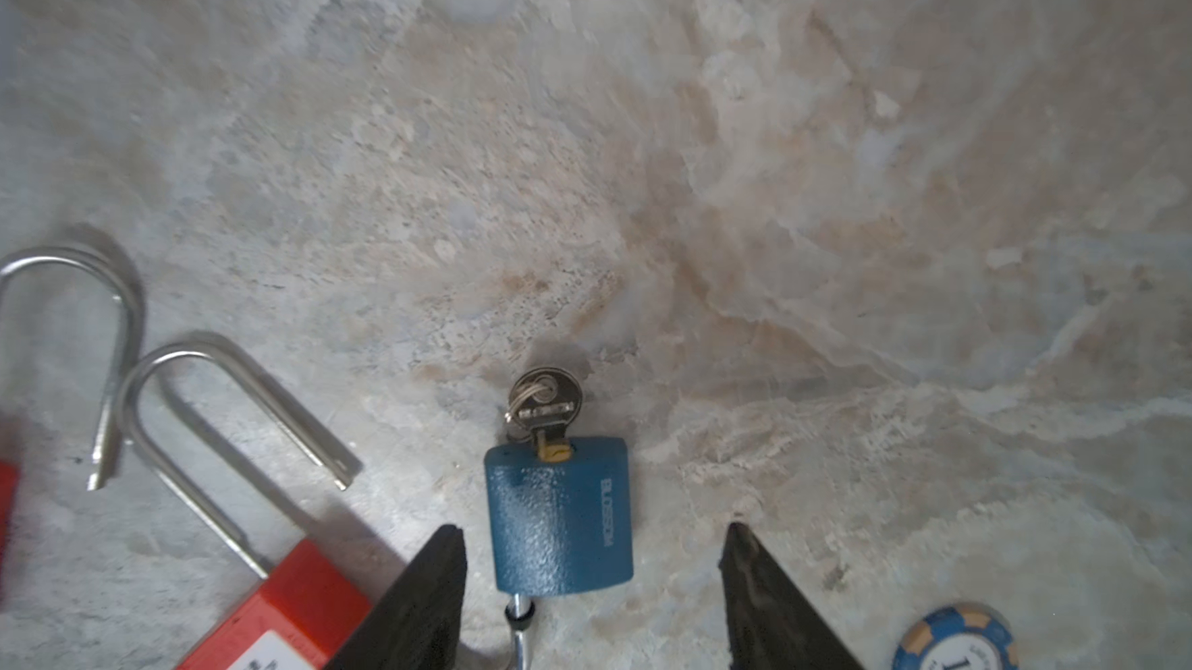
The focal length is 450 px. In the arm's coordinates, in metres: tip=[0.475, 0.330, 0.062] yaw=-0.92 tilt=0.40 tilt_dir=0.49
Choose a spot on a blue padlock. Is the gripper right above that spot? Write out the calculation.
Blue padlock: pixel (559, 519)
Spot straight below the gripper: (569, 503)
Gap right in the image ≈ -0.002 m
Gap up in the image ≈ -0.005 m
Image right, in the arm's axes = (cos(yaw), sin(yaw)) = (cos(-0.92), sin(-0.92)) = (0.606, -0.796)
Image up, in the arm's axes = (-sin(yaw), cos(yaw)) = (0.796, 0.606)
Move = gap right × image right + gap up × image up = -0.002 × (0.606, -0.796) + (-0.005) × (0.796, 0.606) = (-0.005, -0.001) m
New position = tip + move = (0.475, 0.330) + (-0.005, -0.001) = (0.470, 0.329) m
Distance to move = √((-0.005)² + (-0.001)²) = 0.005 m
Lined up (within 0.02 m)? 0.005 < 0.02, so yes
